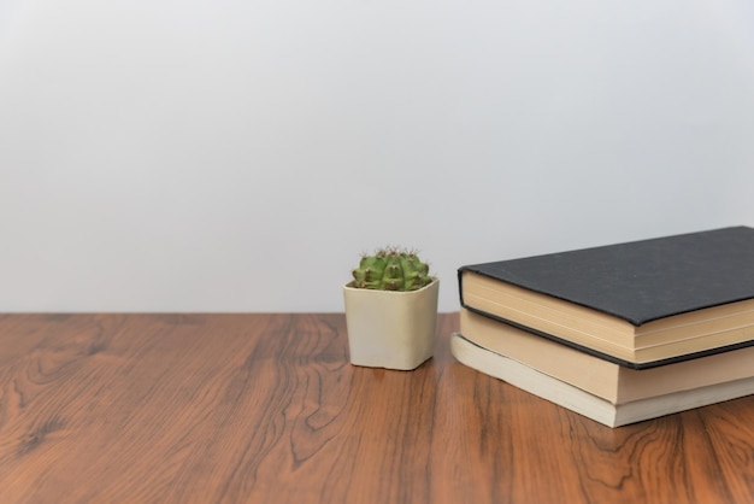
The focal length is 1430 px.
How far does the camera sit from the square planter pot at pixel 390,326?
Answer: 1.040 m
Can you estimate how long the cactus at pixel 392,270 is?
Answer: 0.055 m
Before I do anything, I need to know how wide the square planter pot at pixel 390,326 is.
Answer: 0.065 m
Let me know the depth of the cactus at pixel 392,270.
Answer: 1.035 m
